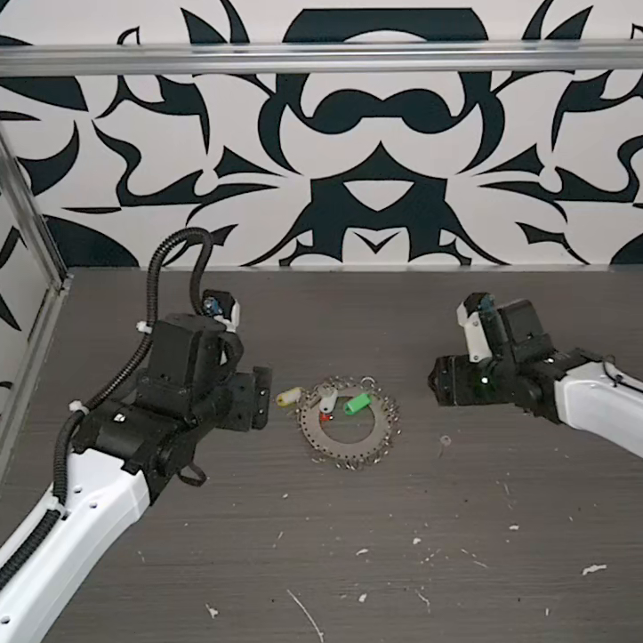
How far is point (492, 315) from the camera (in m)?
0.780
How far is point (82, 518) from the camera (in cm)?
48.6
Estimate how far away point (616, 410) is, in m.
0.619
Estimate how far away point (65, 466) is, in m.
0.518
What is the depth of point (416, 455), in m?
0.985
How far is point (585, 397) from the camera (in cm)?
65.5
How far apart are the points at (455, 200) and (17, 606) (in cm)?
92.8
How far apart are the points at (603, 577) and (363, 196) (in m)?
0.692
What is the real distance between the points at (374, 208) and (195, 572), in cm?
65.7
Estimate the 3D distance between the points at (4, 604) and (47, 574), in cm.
3.1
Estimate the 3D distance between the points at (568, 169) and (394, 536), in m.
0.663
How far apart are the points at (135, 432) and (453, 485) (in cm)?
54.9
